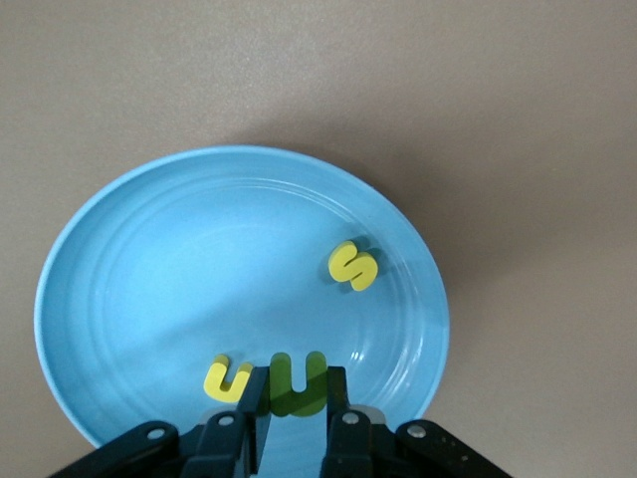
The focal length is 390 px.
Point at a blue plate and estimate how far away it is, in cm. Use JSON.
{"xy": [193, 261], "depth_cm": 19.2}
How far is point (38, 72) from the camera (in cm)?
16.7
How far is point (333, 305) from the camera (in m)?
0.203
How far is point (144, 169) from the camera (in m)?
0.156
